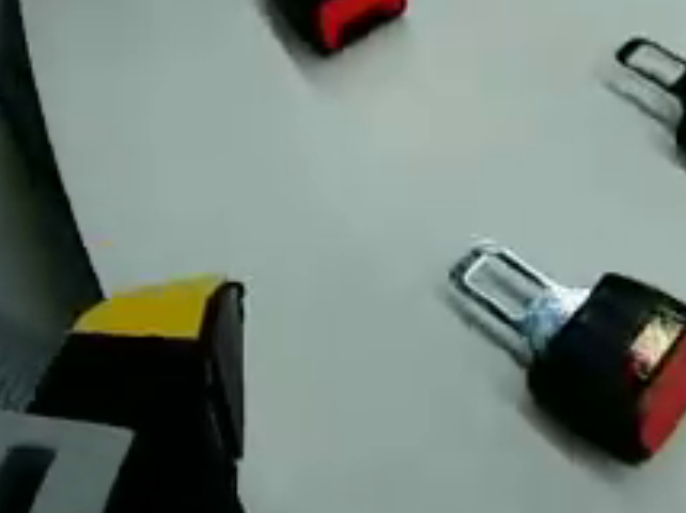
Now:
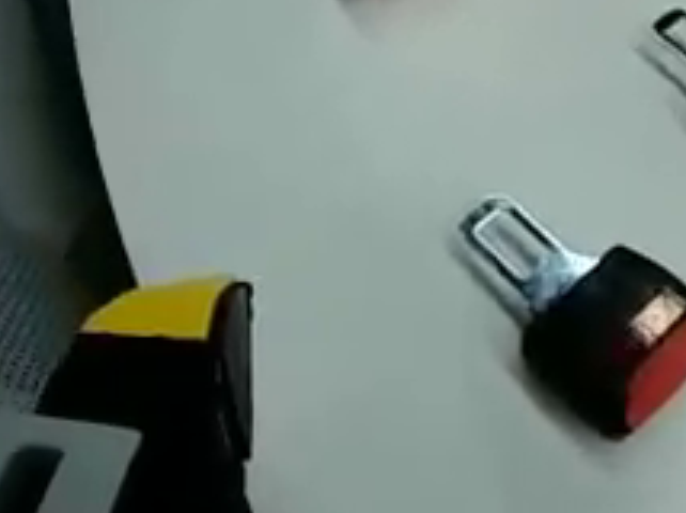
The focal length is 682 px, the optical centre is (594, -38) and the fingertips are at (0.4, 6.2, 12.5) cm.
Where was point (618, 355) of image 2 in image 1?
[624, 381]
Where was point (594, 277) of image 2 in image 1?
[588, 307]
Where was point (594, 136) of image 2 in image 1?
[569, 169]
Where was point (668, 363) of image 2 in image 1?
[674, 383]
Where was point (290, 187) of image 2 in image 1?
[269, 250]
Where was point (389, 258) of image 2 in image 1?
[382, 311]
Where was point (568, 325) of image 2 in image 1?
[570, 358]
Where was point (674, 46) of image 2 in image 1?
[638, 73]
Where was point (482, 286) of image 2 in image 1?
[479, 331]
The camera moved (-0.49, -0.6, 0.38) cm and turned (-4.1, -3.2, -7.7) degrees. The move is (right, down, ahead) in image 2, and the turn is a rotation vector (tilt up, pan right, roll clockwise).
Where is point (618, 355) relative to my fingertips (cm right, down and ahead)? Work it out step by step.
Match in image 1: (624, 381)
Lens distortion: too large to triangulate
Depth by eye ≈ 17.7 cm
Right of the camera ≈ 0.7 cm
Down from the camera ≈ 11.6 cm
Offset = (right, down, depth) − fingertips = (0.7, 11.6, 17.7) − (0.4, 6.2, 12.5) = (0.3, 5.4, 5.2) cm
Between the fingers? no
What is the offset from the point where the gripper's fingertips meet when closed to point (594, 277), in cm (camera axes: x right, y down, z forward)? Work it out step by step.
Match in image 1: (588, 307)
Lens distortion: too large to triangulate
Depth by eye ≈ 19.6 cm
Right of the camera ≈ 0.0 cm
Down from the camera ≈ 9.8 cm
Offset = (right, down, depth) − fingertips = (0.0, 9.8, 19.6) − (0.4, 6.2, 12.5) = (-0.4, 3.6, 7.1) cm
Between the fingers? no
